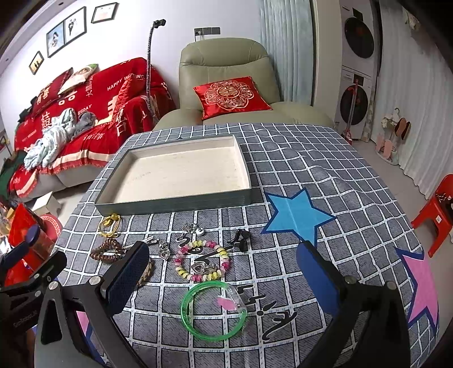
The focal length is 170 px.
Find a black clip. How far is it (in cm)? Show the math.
Location: (241, 244)
Edges: (236, 246), (246, 230)
Apparent span = √((246 - 236)² + (246 - 230)²) = 19 px
Actual span ≈ 2.7 cm
Distance from the camera = focal length × actual span / apparent span = 170 × 2.7 / 19 = 24.2 cm
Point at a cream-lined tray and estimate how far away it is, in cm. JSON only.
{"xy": [198, 173], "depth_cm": 35.7}
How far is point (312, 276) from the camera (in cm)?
7.9
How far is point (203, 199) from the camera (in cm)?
27.1
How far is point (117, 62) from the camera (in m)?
1.166
